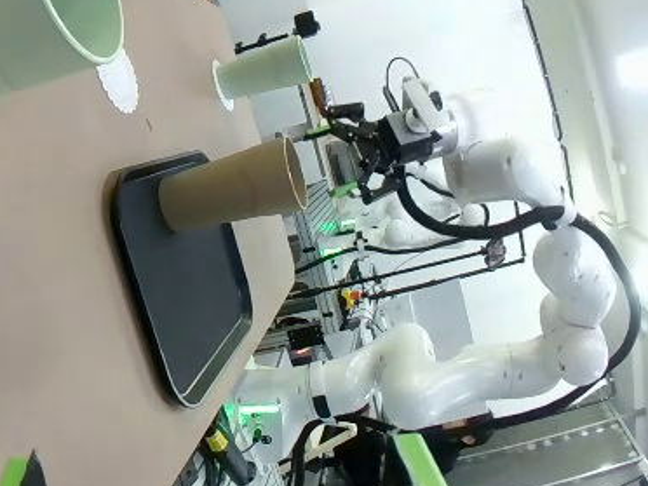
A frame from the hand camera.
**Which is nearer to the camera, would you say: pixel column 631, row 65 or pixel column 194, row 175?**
pixel column 194, row 175

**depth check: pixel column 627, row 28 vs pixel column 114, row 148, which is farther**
pixel column 627, row 28

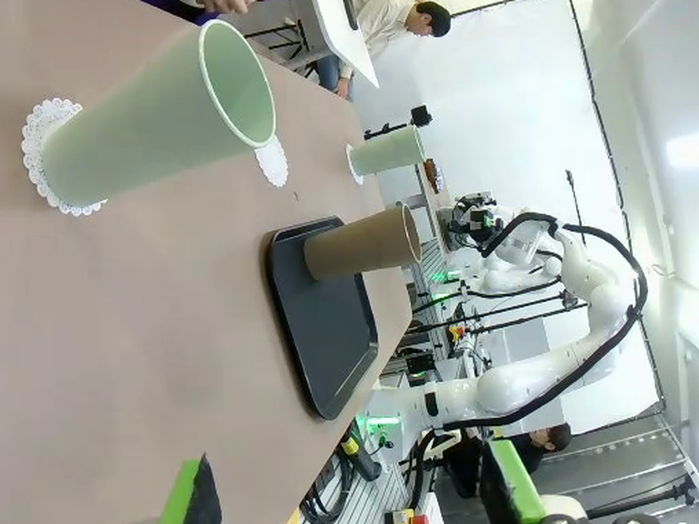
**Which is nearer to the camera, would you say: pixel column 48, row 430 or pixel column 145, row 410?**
pixel column 48, row 430

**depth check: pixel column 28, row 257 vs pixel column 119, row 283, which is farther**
pixel column 119, row 283

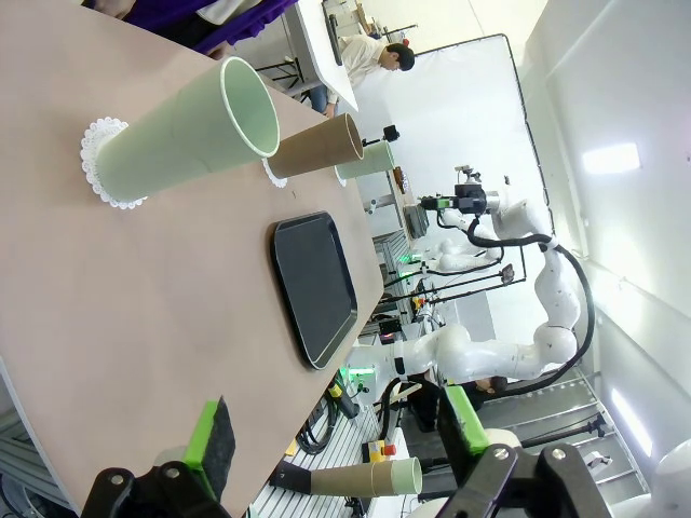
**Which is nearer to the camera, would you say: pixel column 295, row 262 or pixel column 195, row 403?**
pixel column 195, row 403

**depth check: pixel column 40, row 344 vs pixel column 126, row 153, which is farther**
pixel column 126, row 153

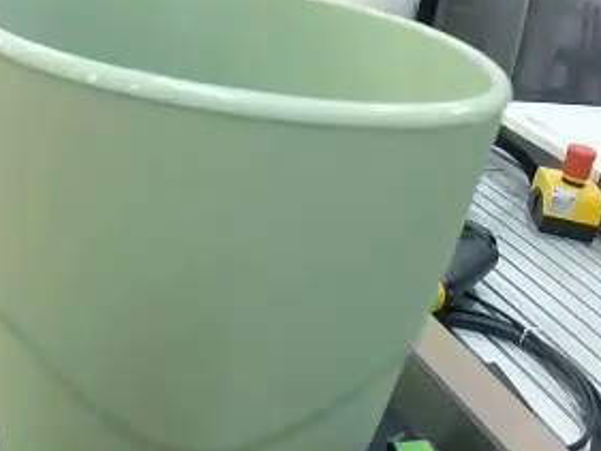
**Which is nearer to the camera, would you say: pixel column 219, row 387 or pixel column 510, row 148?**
pixel column 219, row 387

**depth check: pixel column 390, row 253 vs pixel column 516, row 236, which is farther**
pixel column 516, row 236

